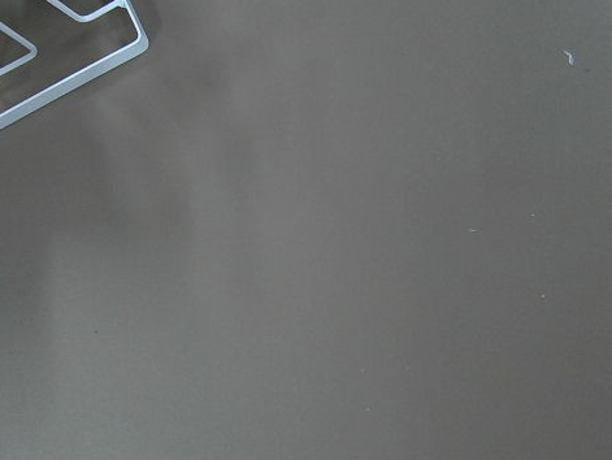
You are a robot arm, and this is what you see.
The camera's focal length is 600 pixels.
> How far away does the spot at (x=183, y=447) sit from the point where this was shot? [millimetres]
331
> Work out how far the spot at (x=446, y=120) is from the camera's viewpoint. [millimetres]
330
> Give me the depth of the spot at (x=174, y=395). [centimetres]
33.2
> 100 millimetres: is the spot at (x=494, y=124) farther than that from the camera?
Yes
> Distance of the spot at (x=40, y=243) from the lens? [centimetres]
33.9
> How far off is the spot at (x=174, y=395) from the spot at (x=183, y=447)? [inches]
1.1
